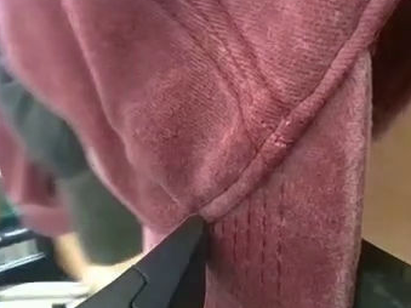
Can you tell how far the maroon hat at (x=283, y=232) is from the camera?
The maroon hat at (x=283, y=232) sits about 3.3 inches away.
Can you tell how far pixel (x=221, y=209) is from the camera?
Pixel (x=221, y=209) sits about 3.9 inches away.
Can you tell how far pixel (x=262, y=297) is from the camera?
Pixel (x=262, y=297) sits about 3.6 inches away.
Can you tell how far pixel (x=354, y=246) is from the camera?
Pixel (x=354, y=246) sits about 2.9 inches away.
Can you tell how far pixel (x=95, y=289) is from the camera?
Pixel (x=95, y=289) sits about 18.9 inches away.
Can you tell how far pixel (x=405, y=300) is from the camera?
Pixel (x=405, y=300) sits about 2.4 inches away.
